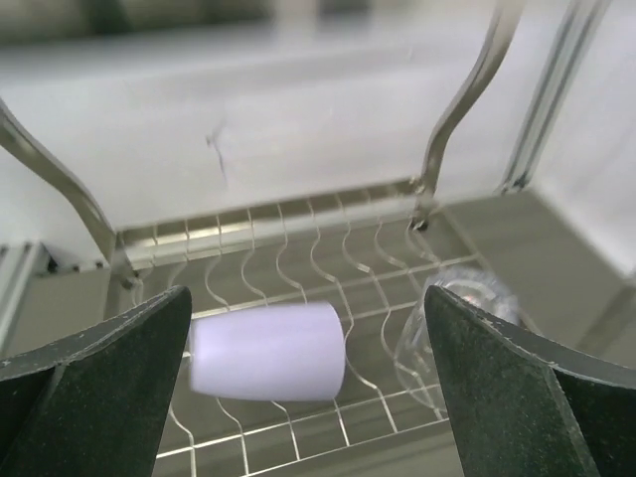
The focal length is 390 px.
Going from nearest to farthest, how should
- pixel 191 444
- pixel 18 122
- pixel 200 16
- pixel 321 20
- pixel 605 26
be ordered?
pixel 18 122 < pixel 191 444 < pixel 200 16 < pixel 321 20 < pixel 605 26

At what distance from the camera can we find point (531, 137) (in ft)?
1.919

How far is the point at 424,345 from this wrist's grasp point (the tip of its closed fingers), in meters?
0.180

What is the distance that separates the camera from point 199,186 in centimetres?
53.4

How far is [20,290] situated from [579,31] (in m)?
0.763

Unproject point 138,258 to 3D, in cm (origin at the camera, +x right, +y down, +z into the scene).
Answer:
(-21.4, 2.1, 46.4)

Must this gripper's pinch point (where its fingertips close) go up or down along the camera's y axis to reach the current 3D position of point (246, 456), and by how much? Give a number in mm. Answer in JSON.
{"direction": "down", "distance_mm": 165}

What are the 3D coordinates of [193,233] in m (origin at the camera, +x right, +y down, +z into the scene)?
(-0.149, -0.010, 0.467)

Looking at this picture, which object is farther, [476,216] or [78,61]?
[476,216]

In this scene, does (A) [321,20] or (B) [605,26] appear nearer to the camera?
(A) [321,20]

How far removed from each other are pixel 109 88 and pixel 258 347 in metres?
0.343

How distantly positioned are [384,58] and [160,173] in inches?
12.57

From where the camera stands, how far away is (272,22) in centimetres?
41.8

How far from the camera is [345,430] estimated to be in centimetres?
34.7

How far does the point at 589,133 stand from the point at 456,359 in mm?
539

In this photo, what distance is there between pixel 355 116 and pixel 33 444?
0.506 meters

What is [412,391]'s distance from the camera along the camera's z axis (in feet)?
1.041

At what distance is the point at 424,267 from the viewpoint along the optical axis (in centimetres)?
48.3

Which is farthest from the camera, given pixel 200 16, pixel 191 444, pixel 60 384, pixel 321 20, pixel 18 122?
pixel 321 20

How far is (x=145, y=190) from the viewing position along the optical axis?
51.9 cm

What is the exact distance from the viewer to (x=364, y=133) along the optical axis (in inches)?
21.24

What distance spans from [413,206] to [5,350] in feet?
1.646

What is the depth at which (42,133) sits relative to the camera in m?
0.437

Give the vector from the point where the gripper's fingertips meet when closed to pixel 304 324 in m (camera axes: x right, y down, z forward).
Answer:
(-0.006, 0.041, 0.138)

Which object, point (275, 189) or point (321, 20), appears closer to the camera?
point (321, 20)

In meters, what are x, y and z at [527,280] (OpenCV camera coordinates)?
(0.252, 0.047, 0.465)

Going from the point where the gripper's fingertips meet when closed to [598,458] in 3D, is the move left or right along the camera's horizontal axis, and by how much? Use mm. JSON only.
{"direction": "right", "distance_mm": 48}
